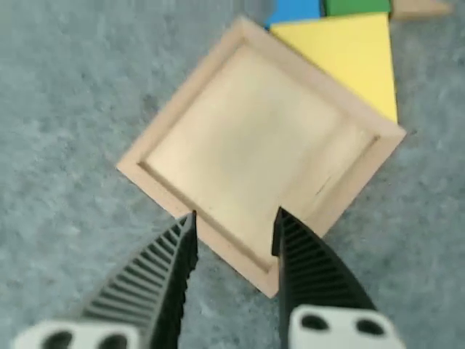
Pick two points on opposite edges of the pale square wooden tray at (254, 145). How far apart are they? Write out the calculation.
Physical span ≈ 11.8 cm
Edges: (182, 84), (339, 216)
Apparent span = √((339 − 182)² + (216 − 84)²) = 205 px
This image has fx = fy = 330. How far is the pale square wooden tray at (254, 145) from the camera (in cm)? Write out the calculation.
Distance = focal length × physical span ÷ apparent span = 330 × 11.8 ÷ 205 = 19.0 cm
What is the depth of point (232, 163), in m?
0.196
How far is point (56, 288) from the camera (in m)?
0.202
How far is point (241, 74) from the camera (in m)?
0.198
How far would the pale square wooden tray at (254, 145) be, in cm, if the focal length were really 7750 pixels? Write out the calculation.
Distance = focal length × physical span ÷ apparent span = 7750 × 11.8 ÷ 205 = 446.1 cm
